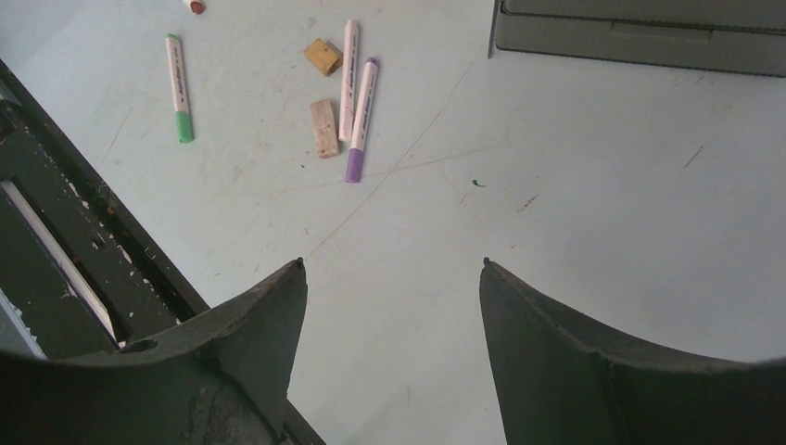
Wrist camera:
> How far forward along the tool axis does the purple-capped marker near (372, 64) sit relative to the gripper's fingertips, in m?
0.272 metres
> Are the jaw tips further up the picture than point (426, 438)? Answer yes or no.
yes
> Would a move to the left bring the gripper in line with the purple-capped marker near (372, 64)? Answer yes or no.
yes
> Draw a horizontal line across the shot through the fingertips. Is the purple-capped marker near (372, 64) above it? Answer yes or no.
yes
